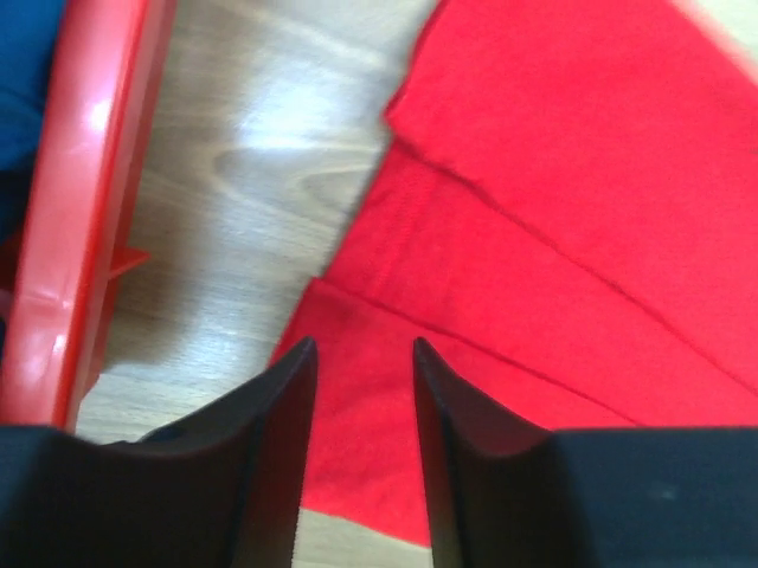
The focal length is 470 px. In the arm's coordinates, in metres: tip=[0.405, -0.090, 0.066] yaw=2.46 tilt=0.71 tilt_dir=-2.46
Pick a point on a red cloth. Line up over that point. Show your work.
Red cloth: at (553, 227)
Spot straight below the gripper: (348, 316)
Offset right in the picture ≈ 0.086 m
Offset up in the picture ≈ 0.035 m
Picture right, in the arm's axes = (cos(yaw), sin(yaw)) = (cos(2.46), sin(2.46)) = (-0.777, 0.630)
Picture up, in the arm's axes = (-sin(yaw), cos(yaw)) = (-0.630, -0.777)
Move = offset right · picture right + offset up · picture up = 0.086 · (-0.777, 0.630) + 0.035 · (-0.630, -0.777) = (-0.089, 0.027) m
Goal = tip + move = (0.405, -0.090) + (-0.089, 0.027) = (0.316, -0.063) m
Distance to move = √((-0.089)² + 0.027²) = 0.093 m
Lined up to begin with (within 0.02 m)? 0.093 ≥ 0.02, so no
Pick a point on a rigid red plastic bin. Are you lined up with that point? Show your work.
Rigid red plastic bin: at (62, 269)
Spot straight below the gripper: (348, 316)
Offset right in the picture ≈ -0.069 m
Offset up in the picture ≈ 0.031 m
Picture right, in the arm's axes = (cos(yaw), sin(yaw)) = (cos(2.46), sin(2.46)) = (-0.777, 0.630)
Picture up, in the arm's axes = (-sin(yaw), cos(yaw)) = (-0.630, -0.777)
Move = offset right · picture right + offset up · picture up = -0.069 · (-0.777, 0.630) + 0.031 · (-0.630, -0.777) = (0.034, -0.068) m
Goal = tip + move = (0.405, -0.090) + (0.034, -0.068) = (0.439, -0.158) m
Distance to move = √(0.034² + (-0.068)²) = 0.076 m
Lined up (within 0.02 m)? 0.076 ≥ 0.02, so no
